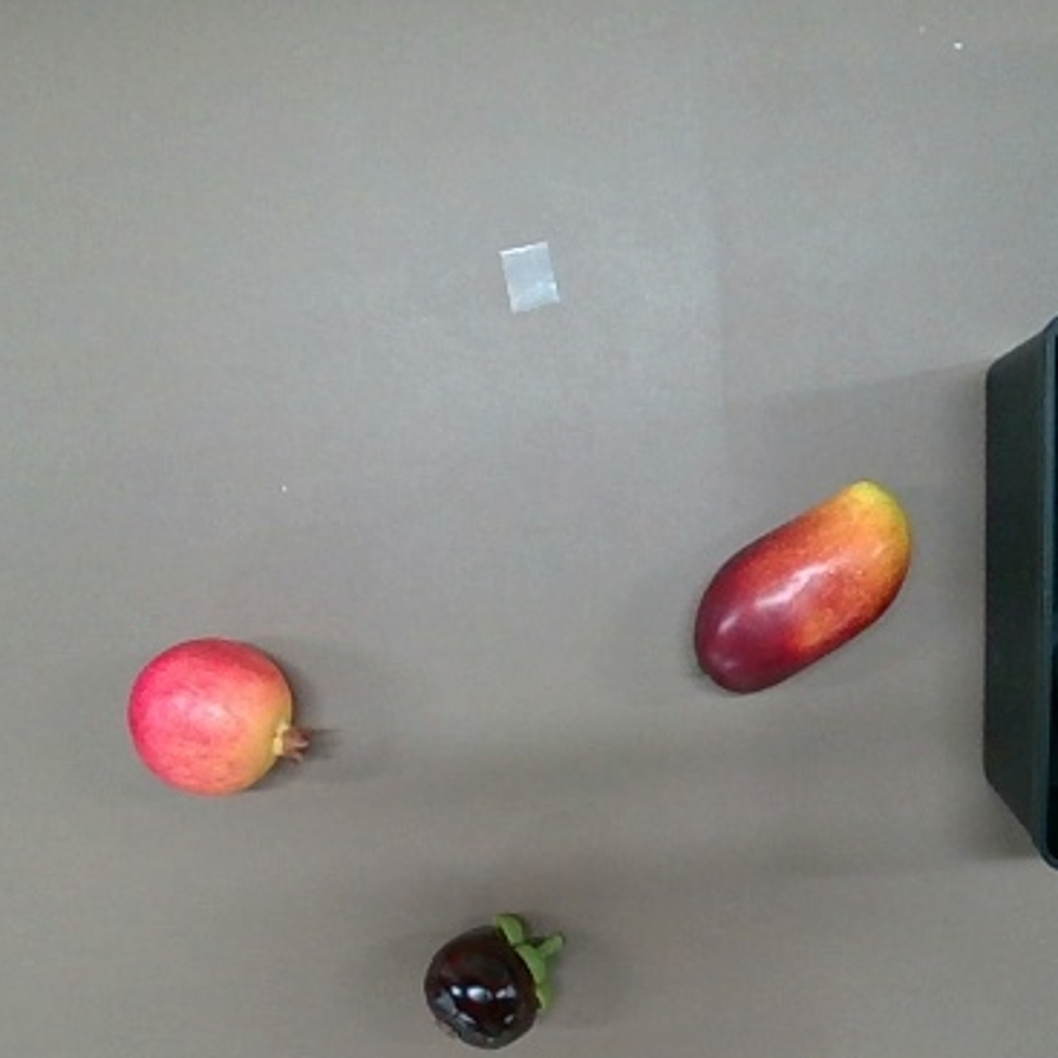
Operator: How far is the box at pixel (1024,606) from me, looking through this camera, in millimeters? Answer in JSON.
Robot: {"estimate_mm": 503}
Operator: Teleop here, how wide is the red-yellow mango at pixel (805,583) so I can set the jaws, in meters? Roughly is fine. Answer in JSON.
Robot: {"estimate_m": 0.06}
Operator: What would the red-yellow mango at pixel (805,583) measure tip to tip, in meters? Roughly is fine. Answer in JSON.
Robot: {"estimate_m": 0.12}
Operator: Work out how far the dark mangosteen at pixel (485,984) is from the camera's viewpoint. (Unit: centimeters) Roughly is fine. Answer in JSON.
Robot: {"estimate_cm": 56}
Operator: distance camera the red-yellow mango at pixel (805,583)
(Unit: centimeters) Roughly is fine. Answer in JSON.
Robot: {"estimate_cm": 51}
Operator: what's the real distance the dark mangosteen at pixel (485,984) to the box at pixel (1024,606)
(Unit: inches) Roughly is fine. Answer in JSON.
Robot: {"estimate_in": 12}
